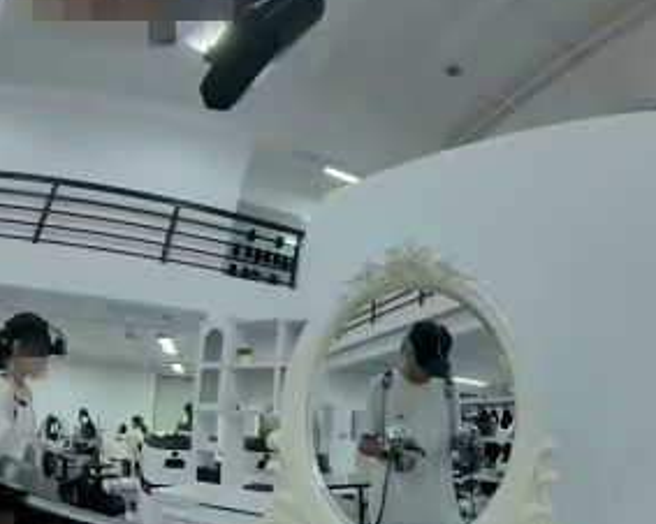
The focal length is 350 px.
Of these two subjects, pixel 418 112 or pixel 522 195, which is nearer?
pixel 522 195

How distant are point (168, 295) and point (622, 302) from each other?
4.156 m

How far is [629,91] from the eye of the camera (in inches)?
148.36

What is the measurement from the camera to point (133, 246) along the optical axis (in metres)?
4.112

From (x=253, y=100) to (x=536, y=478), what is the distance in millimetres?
5413

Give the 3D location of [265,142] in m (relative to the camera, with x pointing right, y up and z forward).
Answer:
(-0.918, 1.706, 5.353)

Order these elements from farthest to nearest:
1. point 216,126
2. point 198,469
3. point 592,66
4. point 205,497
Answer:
point 216,126 → point 592,66 → point 198,469 → point 205,497

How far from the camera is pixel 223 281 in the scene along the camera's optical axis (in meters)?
4.218

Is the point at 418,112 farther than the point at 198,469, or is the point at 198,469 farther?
the point at 418,112

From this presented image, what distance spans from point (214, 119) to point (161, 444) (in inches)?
162.45

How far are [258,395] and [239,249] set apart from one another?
8.383ft

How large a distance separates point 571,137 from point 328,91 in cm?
454.9

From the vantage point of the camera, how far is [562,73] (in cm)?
410.4

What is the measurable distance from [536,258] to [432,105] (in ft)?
15.909

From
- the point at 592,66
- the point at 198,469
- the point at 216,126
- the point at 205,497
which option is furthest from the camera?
the point at 216,126

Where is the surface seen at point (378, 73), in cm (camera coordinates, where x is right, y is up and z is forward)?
(55.3, 254.7, 473.3)

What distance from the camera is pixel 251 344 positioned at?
2.531 m

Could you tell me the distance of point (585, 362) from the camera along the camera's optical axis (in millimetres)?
632

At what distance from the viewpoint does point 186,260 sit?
14.241 feet

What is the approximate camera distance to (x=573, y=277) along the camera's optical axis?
76.1cm

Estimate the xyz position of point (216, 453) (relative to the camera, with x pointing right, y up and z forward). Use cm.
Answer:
(-84.3, -125.6, 225.8)

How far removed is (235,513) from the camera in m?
1.571

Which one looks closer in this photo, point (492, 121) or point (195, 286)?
point (195, 286)
